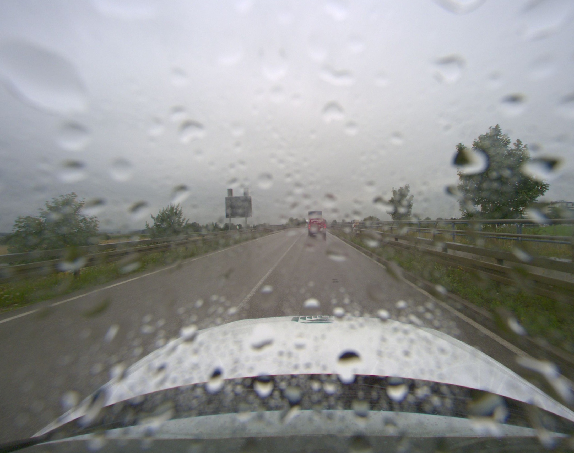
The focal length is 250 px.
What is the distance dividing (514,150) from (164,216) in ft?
93.0

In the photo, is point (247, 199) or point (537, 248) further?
point (247, 199)

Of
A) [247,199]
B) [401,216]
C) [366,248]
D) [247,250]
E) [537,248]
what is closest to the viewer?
[537,248]

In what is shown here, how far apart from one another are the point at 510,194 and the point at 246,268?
14256mm

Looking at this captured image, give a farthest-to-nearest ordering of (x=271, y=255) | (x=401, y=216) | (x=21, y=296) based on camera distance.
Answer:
1. (x=401, y=216)
2. (x=271, y=255)
3. (x=21, y=296)

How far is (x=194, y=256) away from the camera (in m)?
12.3

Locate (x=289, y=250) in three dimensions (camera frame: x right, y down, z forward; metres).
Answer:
(0.17, 1.23, 13.43)

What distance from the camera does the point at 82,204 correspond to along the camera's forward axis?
12.9 metres

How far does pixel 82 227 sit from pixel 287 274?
10233 millimetres

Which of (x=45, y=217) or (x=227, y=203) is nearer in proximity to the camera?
(x=45, y=217)

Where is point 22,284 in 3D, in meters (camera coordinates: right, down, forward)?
(-6.08, 1.32, 6.50)

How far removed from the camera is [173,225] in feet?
89.9

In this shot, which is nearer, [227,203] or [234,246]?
[234,246]

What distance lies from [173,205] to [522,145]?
30.1 meters

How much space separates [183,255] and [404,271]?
9.26 meters

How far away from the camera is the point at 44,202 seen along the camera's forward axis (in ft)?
41.3

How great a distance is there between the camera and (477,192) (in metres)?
13.7

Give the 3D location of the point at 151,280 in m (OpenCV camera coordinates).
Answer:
(-3.57, 1.42, 7.16)

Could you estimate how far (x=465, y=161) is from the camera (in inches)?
541

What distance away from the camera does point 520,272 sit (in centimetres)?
371

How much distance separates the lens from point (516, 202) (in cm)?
1236

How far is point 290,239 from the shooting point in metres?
21.3

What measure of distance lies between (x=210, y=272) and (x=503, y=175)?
14.9m
